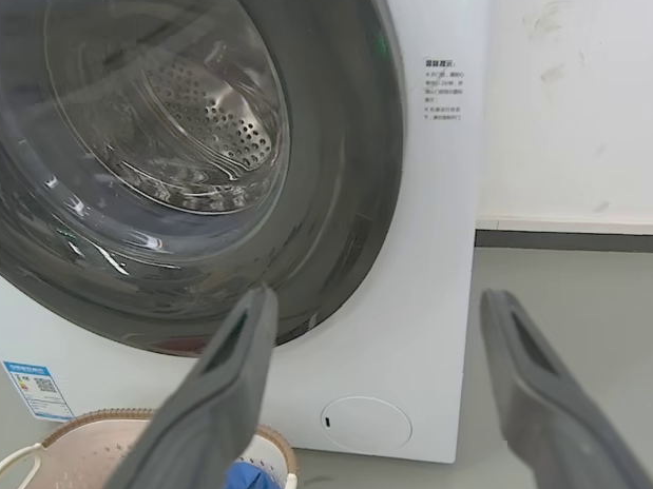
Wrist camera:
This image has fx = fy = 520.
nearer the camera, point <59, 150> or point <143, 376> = point <59, 150>
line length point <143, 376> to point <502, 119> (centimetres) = 76.6
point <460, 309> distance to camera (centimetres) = 51.2
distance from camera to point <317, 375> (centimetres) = 60.4
